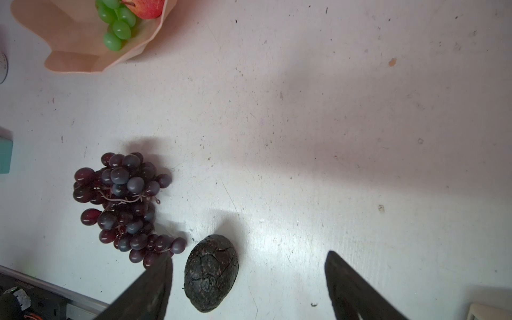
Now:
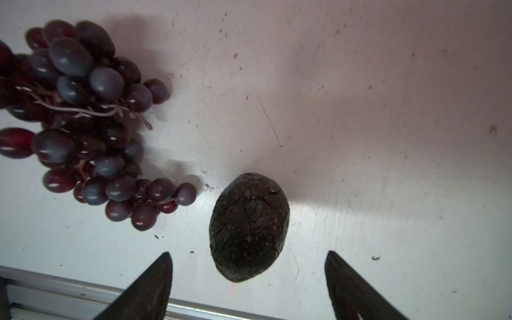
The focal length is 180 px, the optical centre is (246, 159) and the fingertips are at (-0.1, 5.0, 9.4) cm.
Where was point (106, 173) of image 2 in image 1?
[131, 231]
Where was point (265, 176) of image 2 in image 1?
[223, 237]
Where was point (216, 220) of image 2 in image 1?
[186, 266]
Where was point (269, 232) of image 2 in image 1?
[214, 277]
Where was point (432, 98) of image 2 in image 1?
[333, 185]
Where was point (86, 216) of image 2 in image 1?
[119, 257]
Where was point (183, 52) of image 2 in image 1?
[180, 156]
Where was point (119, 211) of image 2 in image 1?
[137, 256]
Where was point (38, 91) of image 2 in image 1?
[103, 188]
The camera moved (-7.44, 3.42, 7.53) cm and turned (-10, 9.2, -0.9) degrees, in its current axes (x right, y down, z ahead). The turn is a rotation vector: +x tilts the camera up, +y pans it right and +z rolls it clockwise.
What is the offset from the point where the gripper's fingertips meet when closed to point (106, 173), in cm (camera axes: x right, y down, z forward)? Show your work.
In image 1: (131, 231)
Lens distortion: small, but non-square pixels can throw off triangulation
Depth ≈ 13.1 cm
Right of the camera = (x - centre x) × depth / focal length = (106 - 246) × 13.1 / 180 = -10.2 cm
Down from the camera = (y - centre y) × depth / focal length = (173 - 159) × 13.1 / 180 = 1.0 cm
From the fingertips = (right, down, depth) - fingertips = (-10.2, 1.0, 13.1) - (-0.1, 5.0, 9.4) = (-10.1, -4.0, 3.7) cm
Between the fingers? no
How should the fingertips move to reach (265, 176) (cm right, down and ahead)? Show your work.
In image 1: (223, 237)
Lens distortion: small
Without the rotation = (223, 237) rotated by (10, -9.2, 0.9) degrees = (194, 203)
Parallax in x = 194 - 265 = -71 px
Pixels from centre = 194 - 246 = -52 px
Depth = (focal length × move right - pixels from centre × move ahead) / parallax = (180 × (-7.44) - (-52) × 7.53) / (-71) = (-1339.2 - (-391.56)) / (-71) = -947.64 / (-71) = 13.3 cm
Right of the camera = (x - centre x) × depth / focal length = (265 - 246) × 13.3 / 180 = 1.4 cm
Down from the camera = (y - centre y) × depth / focal length = (176 - 159) × 13.3 / 180 = 1.3 cm
From the fingertips = (right, down, depth) - fingertips = (1.4, 1.3, 13.3) - (-0.1, 5.0, 9.4) = (1.5, -3.7, 3.9) cm
Between the fingers? no
